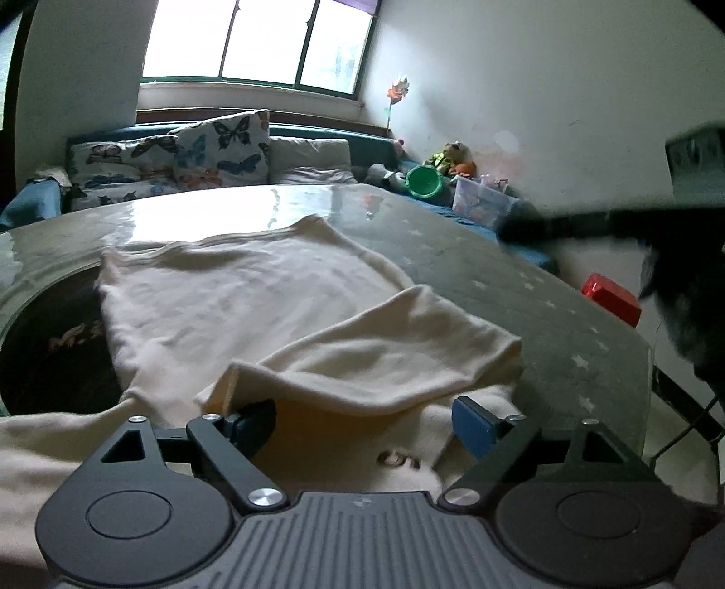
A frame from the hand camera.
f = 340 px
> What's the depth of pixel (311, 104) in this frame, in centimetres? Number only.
244.5
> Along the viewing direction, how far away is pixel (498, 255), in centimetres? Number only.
53.4
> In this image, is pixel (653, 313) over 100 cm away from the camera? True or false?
true
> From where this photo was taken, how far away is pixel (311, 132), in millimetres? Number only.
1957
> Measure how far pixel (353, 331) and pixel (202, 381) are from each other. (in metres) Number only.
0.110
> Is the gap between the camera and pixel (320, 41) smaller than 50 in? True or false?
false
